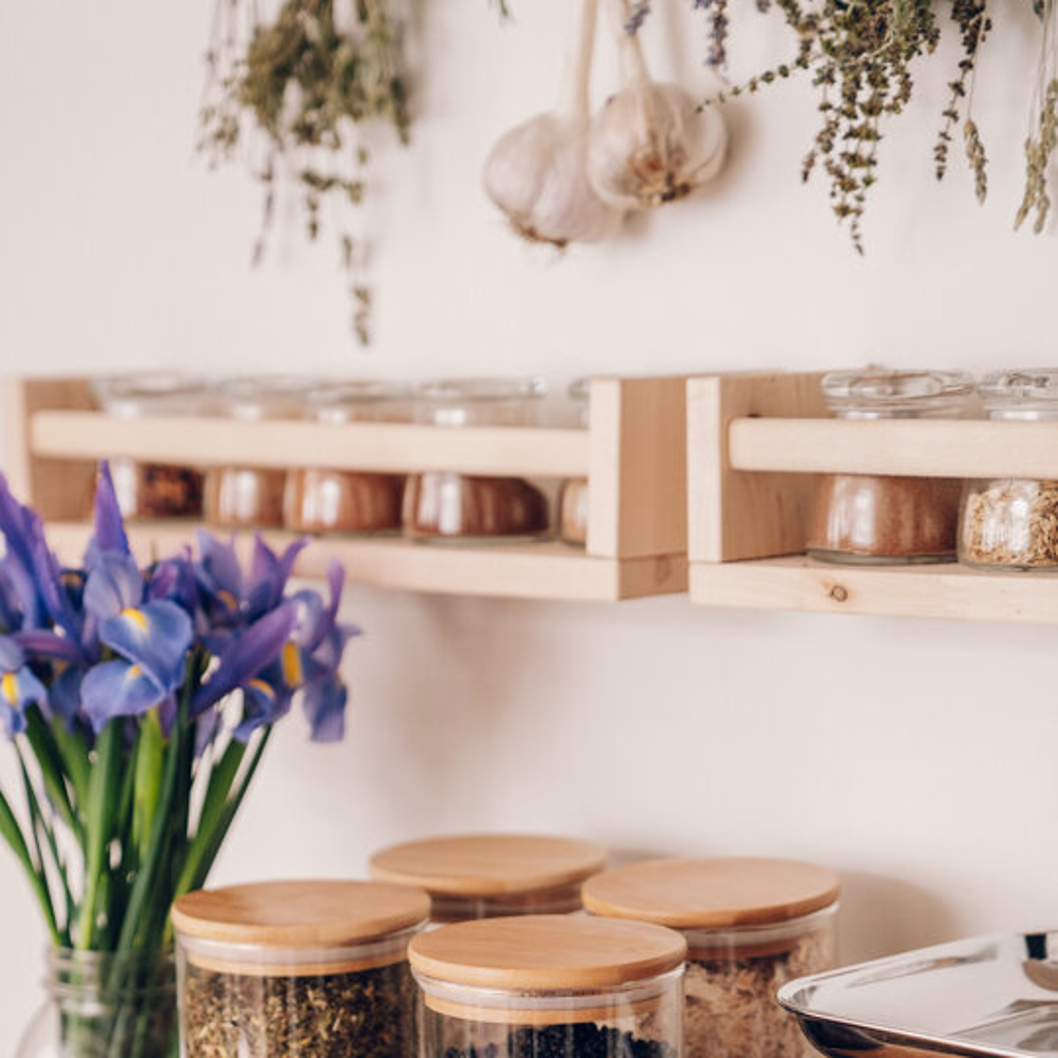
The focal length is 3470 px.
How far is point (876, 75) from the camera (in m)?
1.261
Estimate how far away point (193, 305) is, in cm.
162.0
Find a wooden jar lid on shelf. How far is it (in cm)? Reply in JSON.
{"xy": [545, 954], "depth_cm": 121.4}
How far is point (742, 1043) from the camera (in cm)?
129.2
